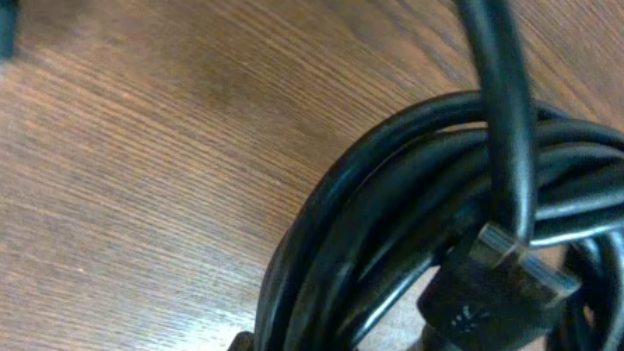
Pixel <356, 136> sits 190 mm from the camera.
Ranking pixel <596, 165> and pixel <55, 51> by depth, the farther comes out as pixel <55, 51>.
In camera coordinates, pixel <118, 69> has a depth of 155 mm.
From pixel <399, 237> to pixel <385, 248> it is 3 mm.
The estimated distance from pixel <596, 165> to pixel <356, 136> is 106 mm.
